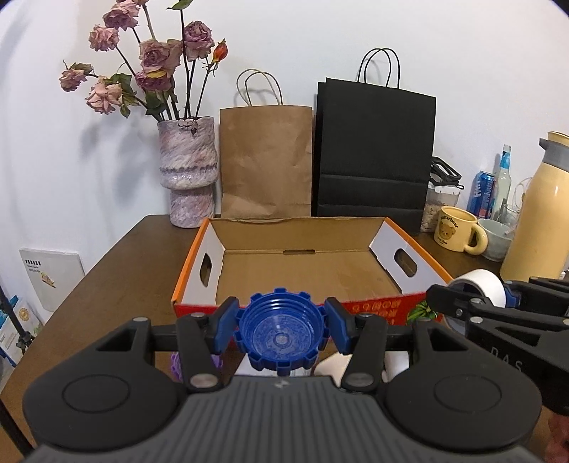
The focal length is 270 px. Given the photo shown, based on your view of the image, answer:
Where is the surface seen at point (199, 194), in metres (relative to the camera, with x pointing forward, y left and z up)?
(0.560, 0.183, 0.096)

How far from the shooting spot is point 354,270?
0.441m

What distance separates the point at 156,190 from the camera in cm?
65.3

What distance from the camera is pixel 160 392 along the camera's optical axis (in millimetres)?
50

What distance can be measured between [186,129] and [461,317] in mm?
527

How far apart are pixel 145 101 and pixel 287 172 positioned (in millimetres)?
360

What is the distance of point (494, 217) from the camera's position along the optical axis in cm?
62.9

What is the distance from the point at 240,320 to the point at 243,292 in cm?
25.4

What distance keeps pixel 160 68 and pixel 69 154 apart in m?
0.512

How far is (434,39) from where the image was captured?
18.49 inches

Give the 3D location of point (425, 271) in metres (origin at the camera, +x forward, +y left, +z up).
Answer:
(0.341, -0.205, -0.049)

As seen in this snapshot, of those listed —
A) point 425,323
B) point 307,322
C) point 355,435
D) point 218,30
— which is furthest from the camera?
point 218,30

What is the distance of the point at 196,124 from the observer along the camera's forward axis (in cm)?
47.3

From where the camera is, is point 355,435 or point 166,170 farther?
point 166,170

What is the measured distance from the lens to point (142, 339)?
0.076m

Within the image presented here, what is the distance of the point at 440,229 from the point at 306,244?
32.4 cm

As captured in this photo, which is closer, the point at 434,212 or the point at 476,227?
the point at 476,227

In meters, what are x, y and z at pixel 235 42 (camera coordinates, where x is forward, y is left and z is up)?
(0.495, 0.112, 0.462)

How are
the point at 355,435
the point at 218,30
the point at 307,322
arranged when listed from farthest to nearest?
1. the point at 218,30
2. the point at 307,322
3. the point at 355,435

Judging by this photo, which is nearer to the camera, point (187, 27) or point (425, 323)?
point (425, 323)

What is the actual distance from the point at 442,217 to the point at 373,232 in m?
0.196

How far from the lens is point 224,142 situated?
57.0 centimetres

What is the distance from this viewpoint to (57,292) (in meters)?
0.804
